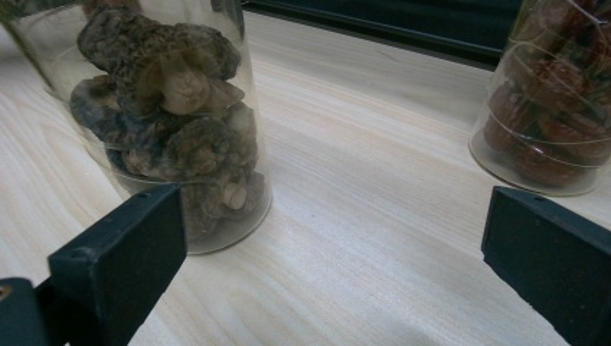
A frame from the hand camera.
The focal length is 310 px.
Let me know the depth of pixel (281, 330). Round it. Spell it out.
five inches
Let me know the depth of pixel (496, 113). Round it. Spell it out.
six inches
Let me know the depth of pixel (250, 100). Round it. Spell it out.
five inches
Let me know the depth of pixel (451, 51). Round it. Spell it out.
eleven inches
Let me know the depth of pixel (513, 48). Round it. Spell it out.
five inches
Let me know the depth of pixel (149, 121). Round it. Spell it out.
four inches
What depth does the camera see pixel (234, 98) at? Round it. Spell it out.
four inches
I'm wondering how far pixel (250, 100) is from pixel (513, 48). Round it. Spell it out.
five inches
